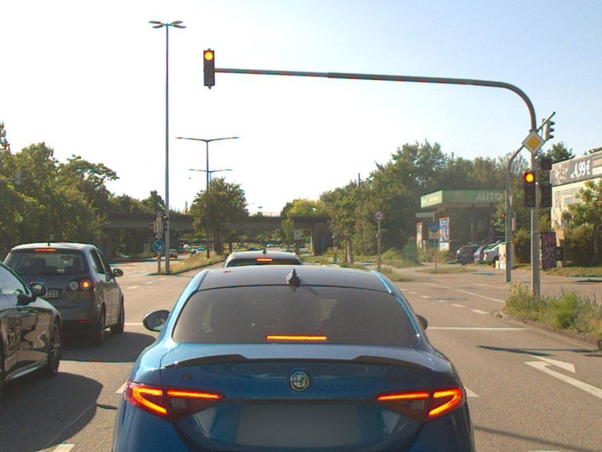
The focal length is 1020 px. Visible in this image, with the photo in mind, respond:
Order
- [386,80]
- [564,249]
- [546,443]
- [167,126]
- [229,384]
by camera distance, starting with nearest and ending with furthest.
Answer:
[229,384] < [546,443] < [386,80] < [564,249] < [167,126]

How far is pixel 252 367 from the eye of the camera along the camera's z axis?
4.54 metres

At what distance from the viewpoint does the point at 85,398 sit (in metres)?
10.4

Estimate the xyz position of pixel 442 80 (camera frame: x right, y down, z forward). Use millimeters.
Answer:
(3425, -3344, 24885)

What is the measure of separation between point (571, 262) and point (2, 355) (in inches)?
1930

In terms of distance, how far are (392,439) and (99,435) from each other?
4.37m

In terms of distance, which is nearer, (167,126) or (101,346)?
(101,346)

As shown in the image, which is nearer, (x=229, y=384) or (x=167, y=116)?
(x=229, y=384)

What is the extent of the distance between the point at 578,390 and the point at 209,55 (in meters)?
14.8

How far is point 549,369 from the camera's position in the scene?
45.2 feet

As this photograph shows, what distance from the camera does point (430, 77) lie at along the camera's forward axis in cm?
2488

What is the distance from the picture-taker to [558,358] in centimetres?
1529

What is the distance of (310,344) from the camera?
480 cm

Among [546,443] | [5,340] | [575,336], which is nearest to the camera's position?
[546,443]

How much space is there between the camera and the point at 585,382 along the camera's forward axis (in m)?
12.5

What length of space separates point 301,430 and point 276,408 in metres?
0.23

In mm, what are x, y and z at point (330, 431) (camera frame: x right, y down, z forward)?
(134, 876, 4562)

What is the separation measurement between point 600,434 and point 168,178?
2122 inches

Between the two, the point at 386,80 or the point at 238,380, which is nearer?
the point at 238,380

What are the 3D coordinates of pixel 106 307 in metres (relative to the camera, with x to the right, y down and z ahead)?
(-3.15, 1.26, 16.52)

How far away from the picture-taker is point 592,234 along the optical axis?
54792 mm

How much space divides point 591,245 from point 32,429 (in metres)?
49.3

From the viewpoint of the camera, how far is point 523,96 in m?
25.0
